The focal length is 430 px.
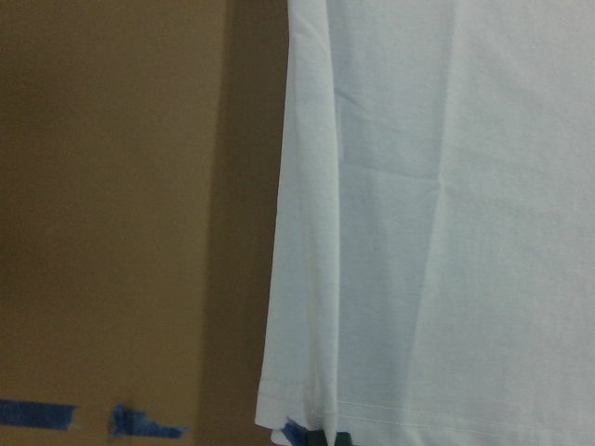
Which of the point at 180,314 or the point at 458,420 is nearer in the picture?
the point at 180,314

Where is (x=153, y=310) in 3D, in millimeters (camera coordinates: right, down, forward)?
(-65, 38, 195)

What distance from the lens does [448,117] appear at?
241 mm

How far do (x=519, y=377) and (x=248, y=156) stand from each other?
185 millimetres

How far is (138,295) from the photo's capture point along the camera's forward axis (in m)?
0.194

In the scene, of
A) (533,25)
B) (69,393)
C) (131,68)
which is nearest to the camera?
(69,393)

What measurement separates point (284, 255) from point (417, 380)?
0.306 ft

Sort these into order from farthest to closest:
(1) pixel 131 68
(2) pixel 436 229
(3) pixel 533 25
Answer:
(3) pixel 533 25
(2) pixel 436 229
(1) pixel 131 68

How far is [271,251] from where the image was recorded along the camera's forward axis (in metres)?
0.209

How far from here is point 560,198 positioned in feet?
0.821

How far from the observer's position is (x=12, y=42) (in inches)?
7.75

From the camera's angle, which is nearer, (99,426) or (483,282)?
(99,426)

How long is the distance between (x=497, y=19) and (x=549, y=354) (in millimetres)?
197

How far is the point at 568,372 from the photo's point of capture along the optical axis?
0.784 feet

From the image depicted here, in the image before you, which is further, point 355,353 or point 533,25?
point 533,25

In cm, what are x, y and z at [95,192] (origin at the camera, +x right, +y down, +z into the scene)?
(-9.2, -1.5, 19.6)

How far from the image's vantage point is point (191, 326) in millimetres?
198

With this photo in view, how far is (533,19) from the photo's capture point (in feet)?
0.865

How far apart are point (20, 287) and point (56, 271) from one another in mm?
15

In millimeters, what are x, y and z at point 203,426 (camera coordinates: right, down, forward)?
(-42, 90, 192)

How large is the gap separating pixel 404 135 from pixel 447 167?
1.17 inches

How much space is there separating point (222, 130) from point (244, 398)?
0.127 metres

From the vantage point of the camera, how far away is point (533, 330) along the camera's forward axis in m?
0.237
